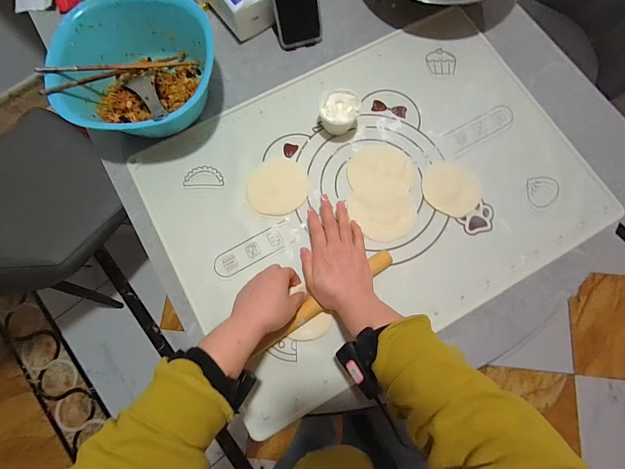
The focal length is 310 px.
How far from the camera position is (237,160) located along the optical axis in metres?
0.531

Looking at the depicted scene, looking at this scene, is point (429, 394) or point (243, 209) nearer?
point (429, 394)

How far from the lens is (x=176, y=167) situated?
531mm

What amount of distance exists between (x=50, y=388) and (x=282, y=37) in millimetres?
1486

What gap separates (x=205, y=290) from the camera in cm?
48.0

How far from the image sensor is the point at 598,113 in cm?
56.6

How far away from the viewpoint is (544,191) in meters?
0.531

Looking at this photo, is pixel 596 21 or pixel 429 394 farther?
pixel 596 21

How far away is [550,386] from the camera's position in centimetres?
120.5

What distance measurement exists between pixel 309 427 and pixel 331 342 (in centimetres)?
69.0

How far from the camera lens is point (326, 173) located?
0.528 m

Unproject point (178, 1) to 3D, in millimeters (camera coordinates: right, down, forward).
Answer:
(-221, -384, 503)

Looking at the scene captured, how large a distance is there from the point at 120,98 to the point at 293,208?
0.348 metres

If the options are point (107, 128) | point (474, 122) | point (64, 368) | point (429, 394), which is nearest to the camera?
point (429, 394)

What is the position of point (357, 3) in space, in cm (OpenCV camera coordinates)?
(9.2, -47.0, 62.2)

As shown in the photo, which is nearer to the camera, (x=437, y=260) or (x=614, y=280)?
(x=437, y=260)

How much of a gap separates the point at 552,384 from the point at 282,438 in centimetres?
107.7

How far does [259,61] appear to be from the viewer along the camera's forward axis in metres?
0.590

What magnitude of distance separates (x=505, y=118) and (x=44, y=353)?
66.15 inches

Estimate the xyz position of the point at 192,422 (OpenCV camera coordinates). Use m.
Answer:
(-0.102, 0.161, 0.261)

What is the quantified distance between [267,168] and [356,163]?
153 millimetres

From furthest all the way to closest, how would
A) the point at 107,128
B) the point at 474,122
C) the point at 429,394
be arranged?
the point at 474,122 > the point at 107,128 > the point at 429,394

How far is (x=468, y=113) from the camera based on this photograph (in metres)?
0.566
